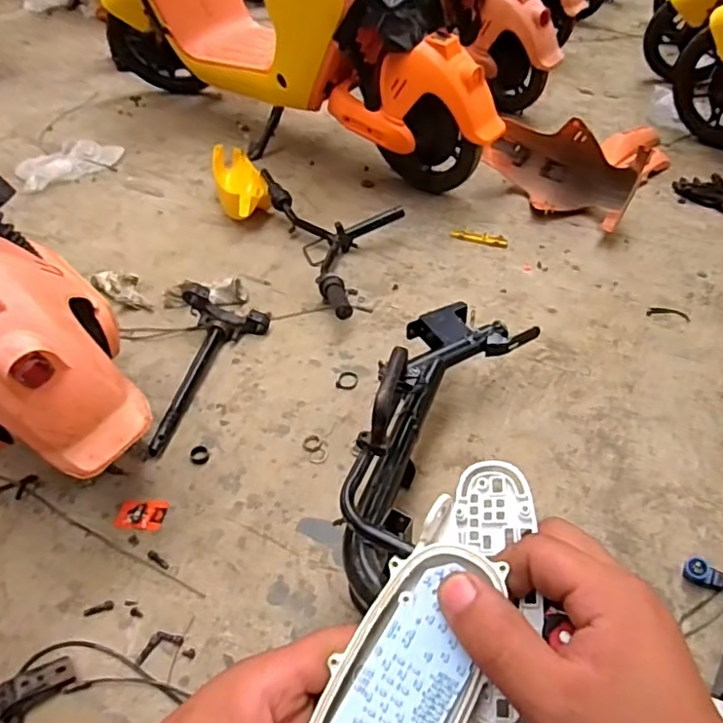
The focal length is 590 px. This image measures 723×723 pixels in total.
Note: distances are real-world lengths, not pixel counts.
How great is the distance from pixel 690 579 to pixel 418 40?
50.25 inches

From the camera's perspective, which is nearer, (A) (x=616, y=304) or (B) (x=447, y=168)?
(A) (x=616, y=304)

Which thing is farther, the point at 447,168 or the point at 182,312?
the point at 447,168

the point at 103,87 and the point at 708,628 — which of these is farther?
the point at 103,87

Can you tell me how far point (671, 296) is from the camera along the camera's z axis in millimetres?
1316

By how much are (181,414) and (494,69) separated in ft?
5.404

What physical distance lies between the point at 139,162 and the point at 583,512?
1.657 metres

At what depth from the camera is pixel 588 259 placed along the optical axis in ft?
4.727

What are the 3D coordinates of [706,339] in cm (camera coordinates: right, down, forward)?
(74.0, -4.6, 121.6)

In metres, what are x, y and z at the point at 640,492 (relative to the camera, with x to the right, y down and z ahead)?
(0.463, 0.217, 0.934)

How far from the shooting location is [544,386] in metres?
1.127

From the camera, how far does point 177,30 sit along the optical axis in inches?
75.38

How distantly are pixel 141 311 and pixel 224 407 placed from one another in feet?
1.190

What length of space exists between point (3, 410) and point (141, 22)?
181.8 centimetres

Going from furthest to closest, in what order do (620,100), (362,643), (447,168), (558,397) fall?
1. (620,100)
2. (447,168)
3. (558,397)
4. (362,643)

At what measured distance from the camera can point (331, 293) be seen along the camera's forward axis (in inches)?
50.13

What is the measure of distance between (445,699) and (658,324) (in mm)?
1222

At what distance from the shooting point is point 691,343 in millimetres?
1212

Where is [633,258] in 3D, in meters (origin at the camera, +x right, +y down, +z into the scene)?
(0.683, -0.255, 1.447)

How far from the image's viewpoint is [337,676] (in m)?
0.228

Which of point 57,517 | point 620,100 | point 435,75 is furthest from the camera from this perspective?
point 620,100

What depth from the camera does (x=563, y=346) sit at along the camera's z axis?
47.44 inches

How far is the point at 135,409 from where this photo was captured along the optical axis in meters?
0.765
